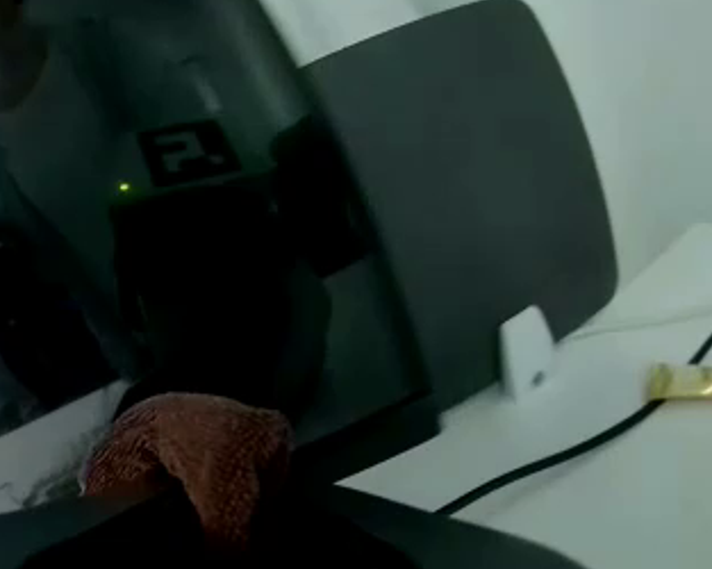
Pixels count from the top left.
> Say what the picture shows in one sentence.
The picture shows a reddish-brown cloth in front of a glossy dark screen-like panel, with a grey panel, a black cable and a white surface beside it.
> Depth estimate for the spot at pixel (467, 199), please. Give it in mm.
I'd say 212 millimeters.
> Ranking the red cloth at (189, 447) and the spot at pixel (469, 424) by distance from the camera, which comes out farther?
The spot at pixel (469, 424) is deeper.
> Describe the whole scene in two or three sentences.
A glossy black screen-like panel showing dark reflections fills the left side, with a reddish-brown textured cloth in front of its lower edge. Behind it is a dark grey panel with rounded corners, standing near a small white object. A black cable runs across a white surface on the right, passing a small yellowish item.
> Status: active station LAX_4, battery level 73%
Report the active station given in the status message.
The active station is LAX_4.
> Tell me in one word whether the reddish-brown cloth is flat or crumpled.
Crumpled
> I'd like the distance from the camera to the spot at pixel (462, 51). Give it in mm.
Around 196 millimeters.
